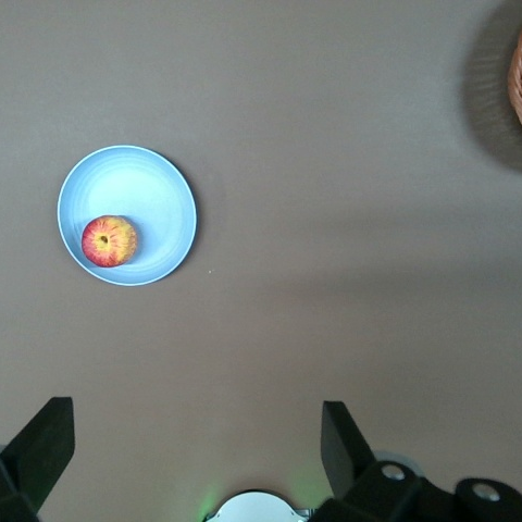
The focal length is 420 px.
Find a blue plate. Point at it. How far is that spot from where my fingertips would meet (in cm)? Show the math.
Where the fingertips would meet: pixel (198, 425), depth ≈ 16.4 cm
Blue plate: pixel (128, 182), depth ≈ 60.2 cm
Forward = object depth - fingertip depth = 60.2 - 16.4 = 43.8 cm
Right of the fingertips ≈ -12.7 cm
Down from the fingertips ≈ -18.2 cm
Straight-line distance = sqrt(forward^2 + right^2 + down^2) = sqrt(43.8^2 + (-12.7)^2 + (-18.2)^2) = 49.1 cm
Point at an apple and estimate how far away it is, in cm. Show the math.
Location: (109, 236)
Edge pixels: (82, 241), (137, 241)
Size in the image = 137 - 82 = 55 px
Real size ≈ 7.4 cm
Depth = focal length * real size / size in the image = 420 * 7.4 / 55 = 56.5 cm
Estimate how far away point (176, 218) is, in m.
0.610
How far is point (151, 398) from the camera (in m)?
0.679
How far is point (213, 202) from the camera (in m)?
0.609
